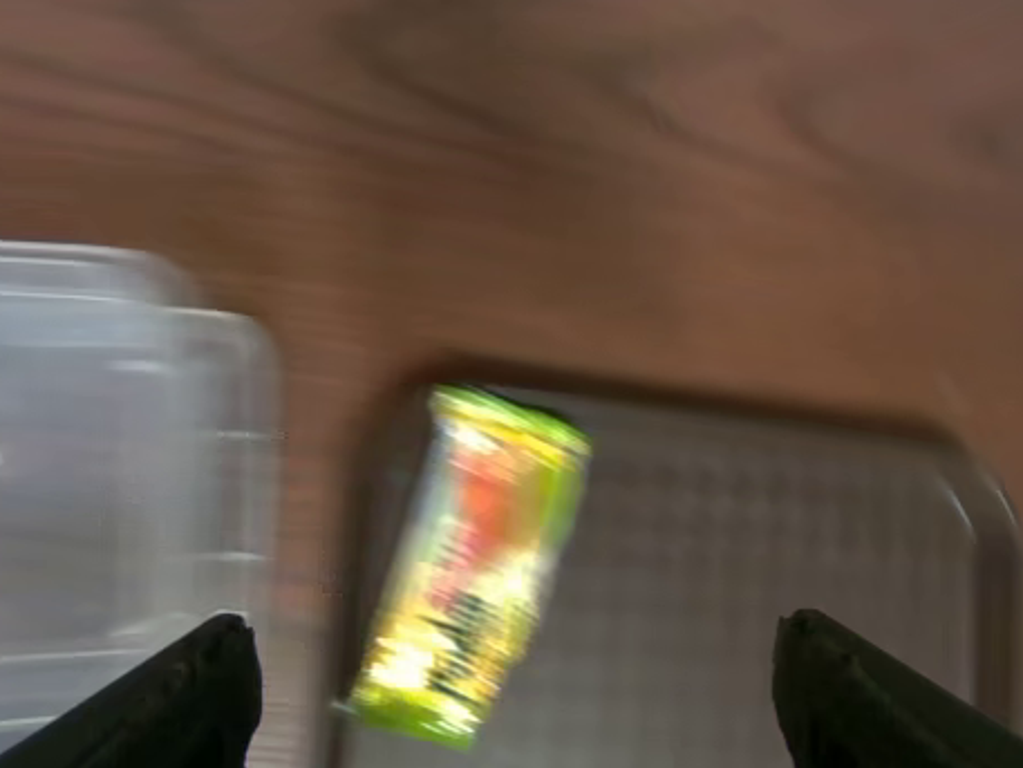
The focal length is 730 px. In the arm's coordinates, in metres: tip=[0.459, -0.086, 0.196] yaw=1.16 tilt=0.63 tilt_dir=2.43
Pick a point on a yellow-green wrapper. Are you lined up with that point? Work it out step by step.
Yellow-green wrapper: pixel (495, 500)
Going straight down, the gripper lands at: (400, 548)
Gap right in the image ≈ 0.036 m
Gap up in the image ≈ 0.019 m
Image right, in the arm's axes = (cos(yaw), sin(yaw)) = (cos(1.16), sin(1.16)) = (0.399, 0.917)
Image up, in the arm's axes = (-sin(yaw), cos(yaw)) = (-0.917, 0.399)
Move = gap right · image right + gap up · image up = 0.036 · (0.399, 0.917) + 0.019 · (-0.917, 0.399) = (-0.003, 0.041) m
Goal = tip + move = (0.459, -0.086) + (-0.003, 0.041) = (0.456, -0.045) m
Distance to move = √((-0.003)² + 0.041²) = 0.041 m
Lined up (within 0.02 m)? 0.041 ≥ 0.02, so no
